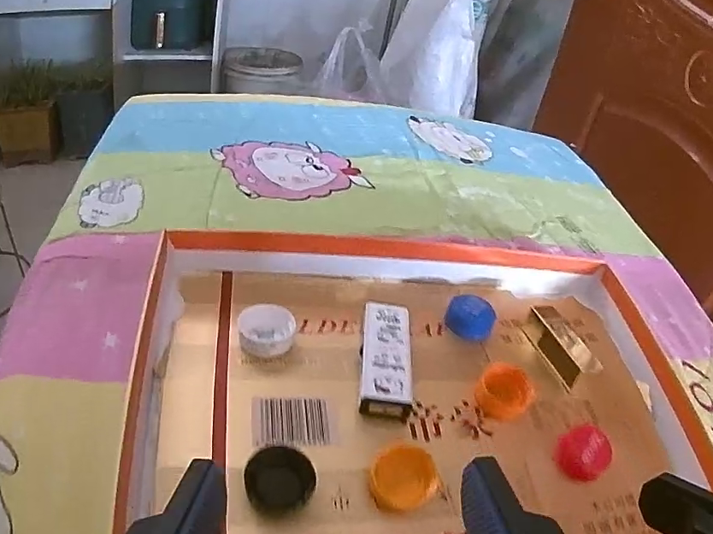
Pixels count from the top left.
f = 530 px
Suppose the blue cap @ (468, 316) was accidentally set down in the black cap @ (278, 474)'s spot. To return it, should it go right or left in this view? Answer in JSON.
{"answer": "right"}
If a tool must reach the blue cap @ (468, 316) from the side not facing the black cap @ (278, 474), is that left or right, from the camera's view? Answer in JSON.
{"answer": "right"}
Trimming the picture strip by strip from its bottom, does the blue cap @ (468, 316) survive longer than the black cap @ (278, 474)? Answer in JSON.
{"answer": "yes"}
